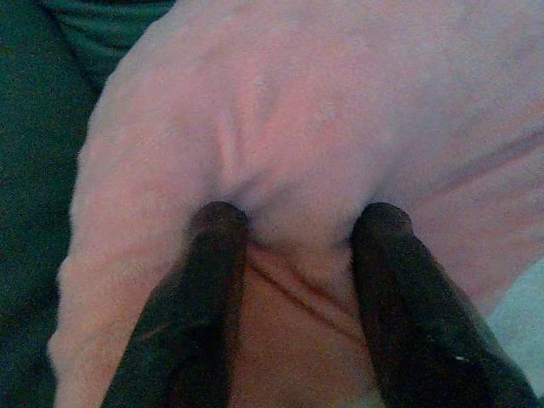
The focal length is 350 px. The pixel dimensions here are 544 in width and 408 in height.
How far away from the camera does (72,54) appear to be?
31.3 cm

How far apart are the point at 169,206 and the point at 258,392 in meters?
0.054

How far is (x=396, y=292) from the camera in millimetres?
66

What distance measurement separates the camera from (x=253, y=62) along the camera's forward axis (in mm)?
100

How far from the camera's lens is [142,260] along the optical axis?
95 millimetres

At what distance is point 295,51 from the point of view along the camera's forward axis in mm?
98

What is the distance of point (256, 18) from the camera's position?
4.26 inches

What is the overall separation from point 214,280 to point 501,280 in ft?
0.255

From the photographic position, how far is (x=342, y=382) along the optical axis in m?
0.082

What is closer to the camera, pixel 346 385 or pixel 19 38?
pixel 346 385

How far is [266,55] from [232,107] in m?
0.018

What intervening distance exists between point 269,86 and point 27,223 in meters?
0.147

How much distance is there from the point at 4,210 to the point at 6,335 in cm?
6.5

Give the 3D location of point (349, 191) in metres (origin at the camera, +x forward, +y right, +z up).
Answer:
(0.090, 0.019, 0.003)

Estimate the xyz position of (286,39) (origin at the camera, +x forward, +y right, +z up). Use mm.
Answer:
(100, 3, 48)

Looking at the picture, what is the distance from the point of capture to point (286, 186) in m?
0.093

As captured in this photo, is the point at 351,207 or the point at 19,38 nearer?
the point at 351,207

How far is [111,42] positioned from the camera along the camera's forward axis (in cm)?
33.8

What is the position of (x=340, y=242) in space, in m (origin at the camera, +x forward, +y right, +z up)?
(0.092, 0.017, -0.010)

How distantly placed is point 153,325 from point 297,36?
0.278ft

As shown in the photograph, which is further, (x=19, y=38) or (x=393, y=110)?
(x=19, y=38)
